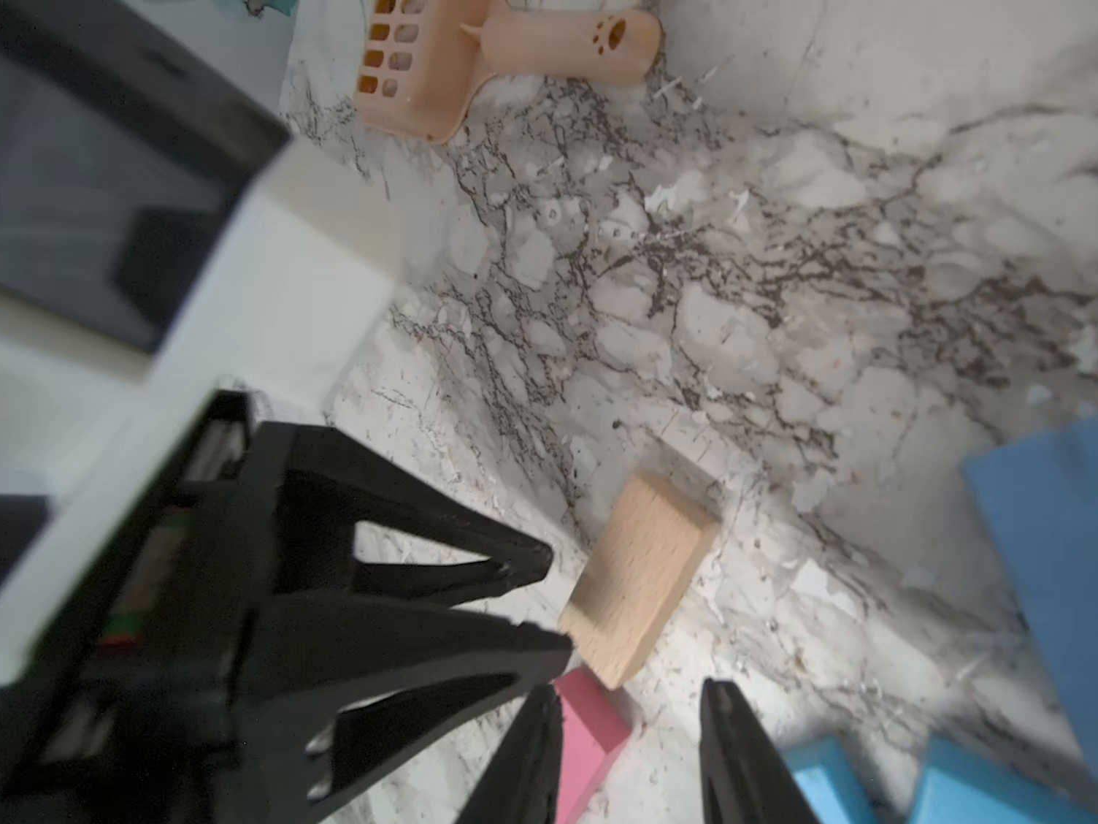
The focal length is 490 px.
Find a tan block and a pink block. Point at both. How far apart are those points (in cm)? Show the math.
Tan block: pixel (652, 546), depth ≈ 14.8 cm
Pink block: pixel (594, 725), depth ≈ 16.3 cm
Offset in the image plane ≈ 6.2 cm
Depth offset = 16.3 − 14.8 = 1.5 cm
Distance = √(offset in the image plane² + depth offset²) = √(6.2² + 1.5²) = 6.4 cm
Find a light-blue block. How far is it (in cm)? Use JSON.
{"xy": [988, 823], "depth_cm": 10.3}
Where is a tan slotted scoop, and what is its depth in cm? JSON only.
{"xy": [438, 47], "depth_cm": 20.8}
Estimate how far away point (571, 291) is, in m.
0.188
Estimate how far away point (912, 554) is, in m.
0.123
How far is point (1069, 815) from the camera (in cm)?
10.1
